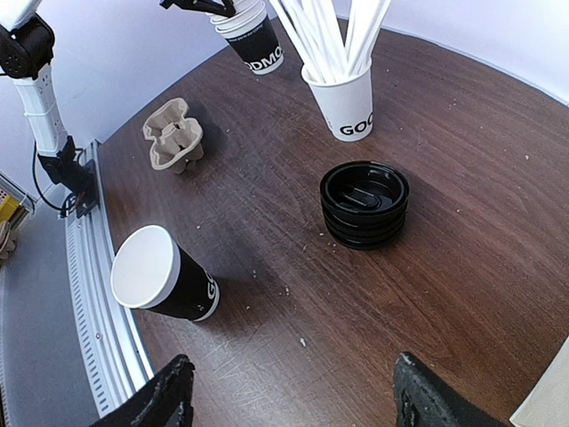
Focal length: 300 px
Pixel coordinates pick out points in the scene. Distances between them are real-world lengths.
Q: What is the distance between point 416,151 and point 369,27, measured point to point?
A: 17.9 cm.
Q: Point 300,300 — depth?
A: 31.5 cm.
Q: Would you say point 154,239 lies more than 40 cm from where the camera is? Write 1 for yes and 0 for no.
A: 0
